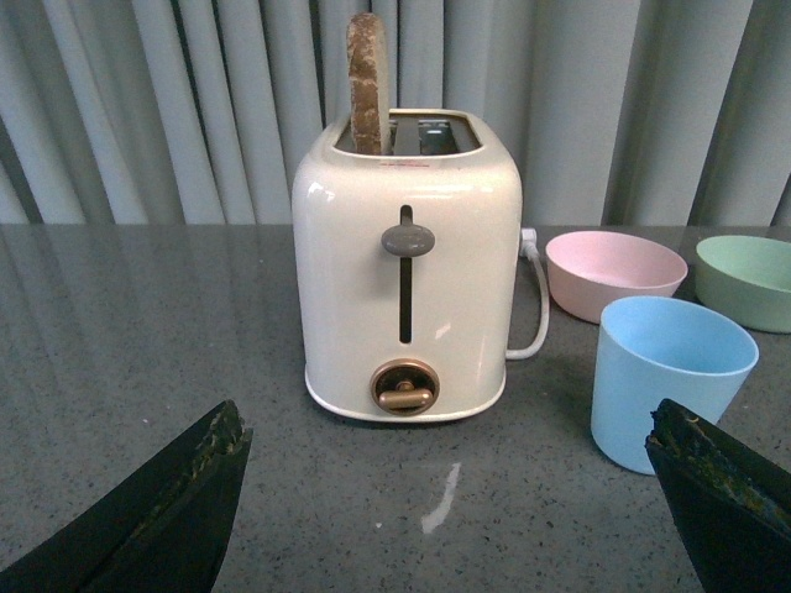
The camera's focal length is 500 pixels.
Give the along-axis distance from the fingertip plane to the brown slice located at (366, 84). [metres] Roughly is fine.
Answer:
0.23 metres
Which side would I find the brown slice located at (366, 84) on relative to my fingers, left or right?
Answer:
left
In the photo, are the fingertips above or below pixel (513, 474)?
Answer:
above
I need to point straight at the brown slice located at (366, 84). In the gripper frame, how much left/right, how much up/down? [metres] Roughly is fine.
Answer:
left: 0.03 metres and up: 0.04 metres
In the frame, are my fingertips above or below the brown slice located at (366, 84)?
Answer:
below
